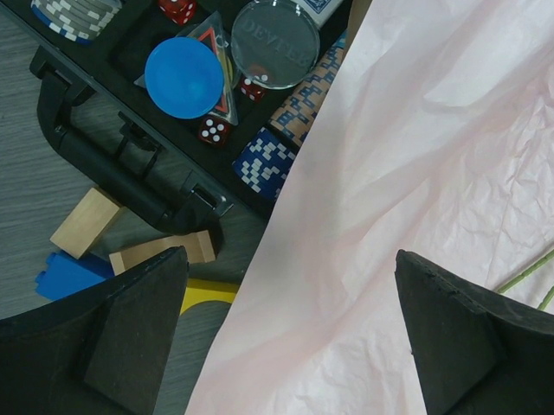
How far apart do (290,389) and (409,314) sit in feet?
0.627

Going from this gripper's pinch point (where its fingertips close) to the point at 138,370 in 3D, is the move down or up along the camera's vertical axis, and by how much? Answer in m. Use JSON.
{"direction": "down", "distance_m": 0.027}

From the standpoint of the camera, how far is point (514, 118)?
0.301 metres

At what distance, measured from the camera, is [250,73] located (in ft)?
0.793

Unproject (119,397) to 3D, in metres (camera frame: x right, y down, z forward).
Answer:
(-0.039, 0.047, 0.094)

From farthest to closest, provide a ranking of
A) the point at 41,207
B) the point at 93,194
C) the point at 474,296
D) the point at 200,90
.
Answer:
the point at 41,207, the point at 93,194, the point at 200,90, the point at 474,296

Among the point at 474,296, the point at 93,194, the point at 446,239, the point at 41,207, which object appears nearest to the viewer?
the point at 474,296

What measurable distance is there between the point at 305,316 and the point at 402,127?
5.10 inches

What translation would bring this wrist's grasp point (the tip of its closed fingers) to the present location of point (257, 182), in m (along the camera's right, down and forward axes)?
(-0.017, -0.035, 0.093)

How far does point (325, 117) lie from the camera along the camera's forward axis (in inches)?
6.56

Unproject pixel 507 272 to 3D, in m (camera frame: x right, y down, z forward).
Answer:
(0.215, 0.061, 0.335)

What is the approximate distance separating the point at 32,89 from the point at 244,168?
181mm

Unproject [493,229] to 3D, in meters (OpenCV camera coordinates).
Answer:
(0.198, 0.020, 0.329)

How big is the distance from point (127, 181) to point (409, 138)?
0.652 ft

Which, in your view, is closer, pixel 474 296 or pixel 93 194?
pixel 474 296

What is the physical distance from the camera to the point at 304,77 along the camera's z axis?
0.244 m

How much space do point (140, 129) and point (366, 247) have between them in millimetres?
179

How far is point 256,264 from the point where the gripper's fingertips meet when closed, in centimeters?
4.5

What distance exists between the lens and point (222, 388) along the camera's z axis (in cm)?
23.8

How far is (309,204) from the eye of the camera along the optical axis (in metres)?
0.192

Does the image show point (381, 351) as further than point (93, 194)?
Yes

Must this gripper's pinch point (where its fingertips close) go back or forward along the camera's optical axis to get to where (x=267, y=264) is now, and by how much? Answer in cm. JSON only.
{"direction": "forward", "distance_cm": 4.4}

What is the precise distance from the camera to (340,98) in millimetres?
165

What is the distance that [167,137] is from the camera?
0.821 feet

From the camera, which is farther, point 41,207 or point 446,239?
point 446,239

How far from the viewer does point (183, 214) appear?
0.279m

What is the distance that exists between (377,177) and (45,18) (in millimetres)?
216
